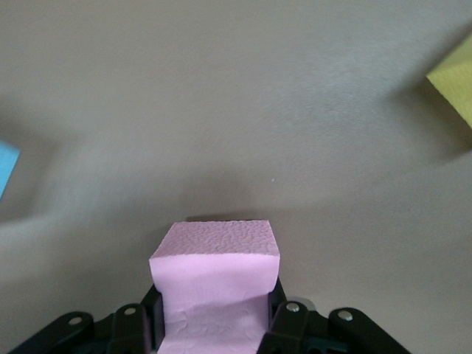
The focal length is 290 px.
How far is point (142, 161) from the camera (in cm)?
19.1
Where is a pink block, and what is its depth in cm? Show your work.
Pixel: (215, 268)
Edge pixels: (156, 287), (273, 287)
Span in the image = 273 - 156 = 117 px
Real span ≈ 5.3 cm
Distance = focal length · real span / span in the image = 290 · 5.3 / 117 = 13.1 cm
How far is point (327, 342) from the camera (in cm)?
10.2
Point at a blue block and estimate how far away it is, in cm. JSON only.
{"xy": [9, 153], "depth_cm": 18.9}
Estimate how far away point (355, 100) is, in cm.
18.4
